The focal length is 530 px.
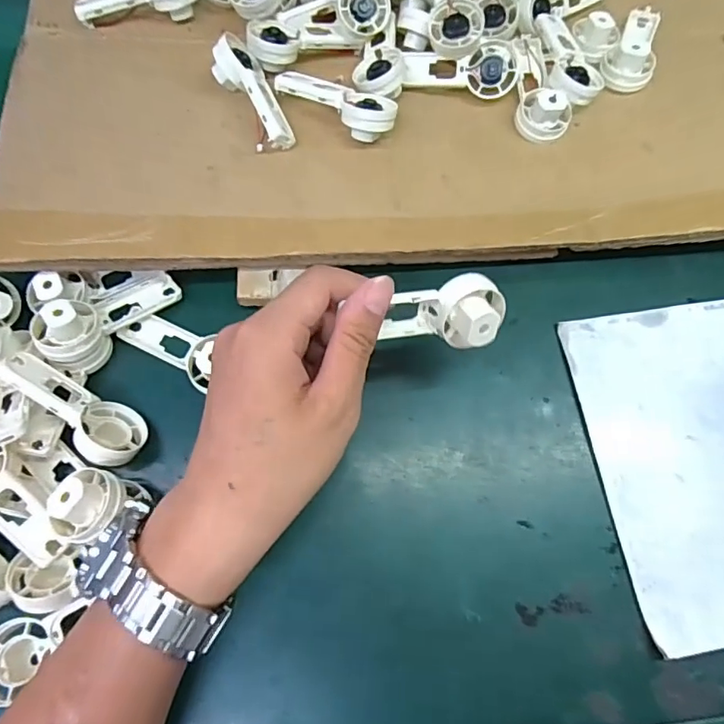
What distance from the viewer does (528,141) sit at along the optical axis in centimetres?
39.9

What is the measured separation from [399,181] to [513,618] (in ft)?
0.97

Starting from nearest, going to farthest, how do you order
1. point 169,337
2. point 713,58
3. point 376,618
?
point 376,618, point 169,337, point 713,58

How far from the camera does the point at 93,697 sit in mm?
220

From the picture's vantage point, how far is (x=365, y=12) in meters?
0.40

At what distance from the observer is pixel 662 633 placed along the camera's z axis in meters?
0.32

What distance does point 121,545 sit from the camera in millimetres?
238

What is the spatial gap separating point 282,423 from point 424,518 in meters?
0.15

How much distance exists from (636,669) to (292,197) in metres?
0.36

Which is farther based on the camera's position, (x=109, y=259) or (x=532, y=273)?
(x=532, y=273)

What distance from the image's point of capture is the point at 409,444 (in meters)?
0.35

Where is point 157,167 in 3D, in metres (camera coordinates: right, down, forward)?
(-0.142, -0.135, 0.362)

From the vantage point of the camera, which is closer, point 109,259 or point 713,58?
point 109,259

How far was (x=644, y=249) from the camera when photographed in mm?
383

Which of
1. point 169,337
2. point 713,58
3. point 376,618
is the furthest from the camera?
point 713,58

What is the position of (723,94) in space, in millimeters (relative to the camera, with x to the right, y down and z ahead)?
(287, -212, 421)

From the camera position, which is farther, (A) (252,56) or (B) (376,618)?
(A) (252,56)

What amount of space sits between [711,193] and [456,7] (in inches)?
9.02

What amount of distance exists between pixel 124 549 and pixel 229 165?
0.26 meters

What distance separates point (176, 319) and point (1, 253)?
0.11 metres

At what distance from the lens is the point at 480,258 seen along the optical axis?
0.37 meters

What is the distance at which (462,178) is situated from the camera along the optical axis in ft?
1.27

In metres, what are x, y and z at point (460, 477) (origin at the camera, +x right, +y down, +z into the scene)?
(0.062, 0.073, 0.344)
